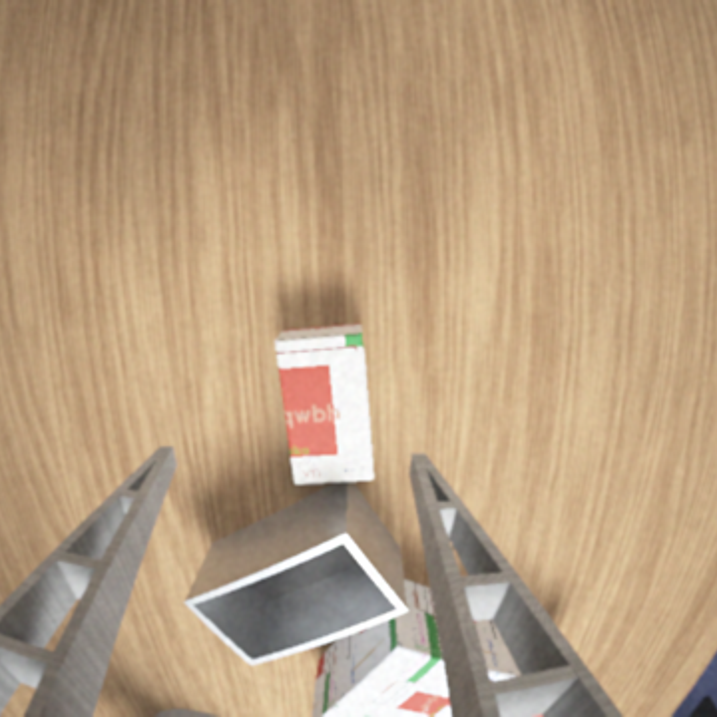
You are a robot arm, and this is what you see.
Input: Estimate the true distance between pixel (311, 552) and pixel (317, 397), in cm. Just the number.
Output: 5
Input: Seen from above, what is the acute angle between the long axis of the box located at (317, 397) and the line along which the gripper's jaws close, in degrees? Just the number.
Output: 83
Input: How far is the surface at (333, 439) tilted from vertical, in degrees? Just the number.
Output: 90
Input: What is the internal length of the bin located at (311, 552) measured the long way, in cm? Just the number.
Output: 7
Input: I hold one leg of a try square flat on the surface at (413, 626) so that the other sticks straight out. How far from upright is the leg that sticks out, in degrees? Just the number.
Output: 90
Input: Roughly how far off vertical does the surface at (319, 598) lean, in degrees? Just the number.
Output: 0
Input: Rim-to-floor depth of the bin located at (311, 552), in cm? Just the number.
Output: 4
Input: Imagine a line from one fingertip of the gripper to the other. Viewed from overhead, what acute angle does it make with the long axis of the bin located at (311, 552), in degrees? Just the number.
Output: 34
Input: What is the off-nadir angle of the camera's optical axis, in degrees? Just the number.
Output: 14
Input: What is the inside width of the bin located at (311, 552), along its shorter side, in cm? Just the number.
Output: 4
